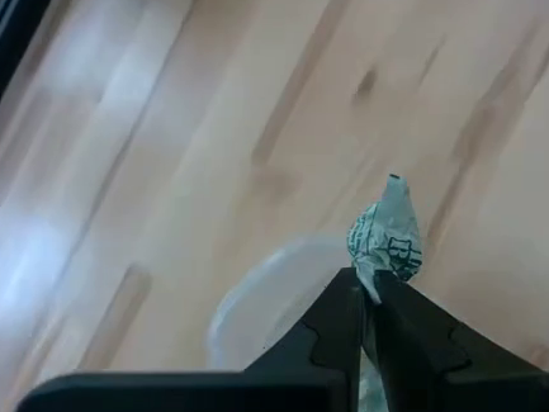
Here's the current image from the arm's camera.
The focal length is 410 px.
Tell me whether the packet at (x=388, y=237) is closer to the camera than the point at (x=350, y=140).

Yes

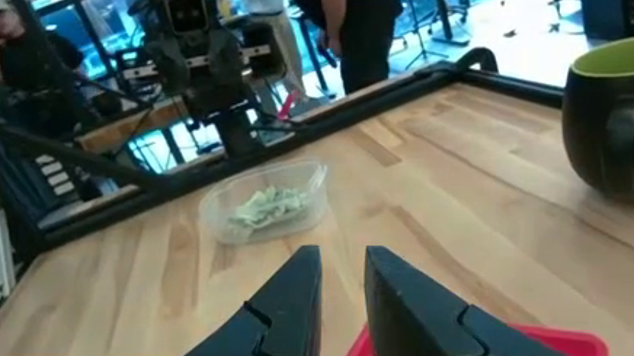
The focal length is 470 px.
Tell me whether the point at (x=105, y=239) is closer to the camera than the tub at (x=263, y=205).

No

